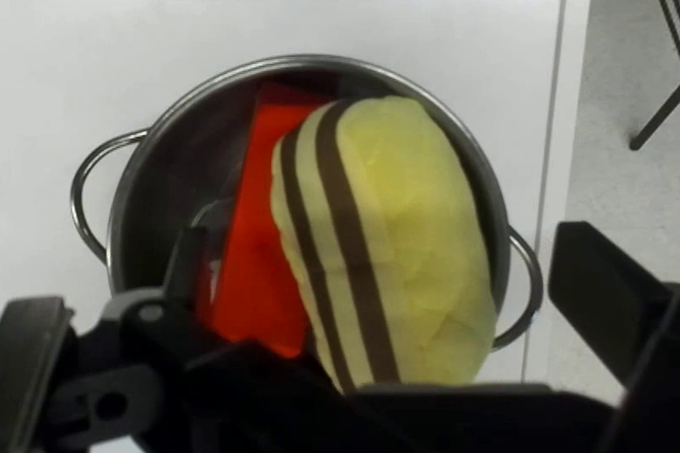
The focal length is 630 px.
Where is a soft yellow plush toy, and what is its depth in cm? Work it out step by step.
Location: (371, 198)
Edge pixels: (294, 274), (477, 219)
Span in the image = √((477 - 294)² + (274 - 219)²) = 191 px
Real span ≈ 5.4 cm
Depth = focal length · real span / span in the image = 630 · 5.4 / 191 = 17.8 cm
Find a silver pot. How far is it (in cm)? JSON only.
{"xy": [180, 174], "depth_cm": 22.4}
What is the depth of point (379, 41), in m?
0.243
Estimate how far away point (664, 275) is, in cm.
105.7
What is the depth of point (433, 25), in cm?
24.1
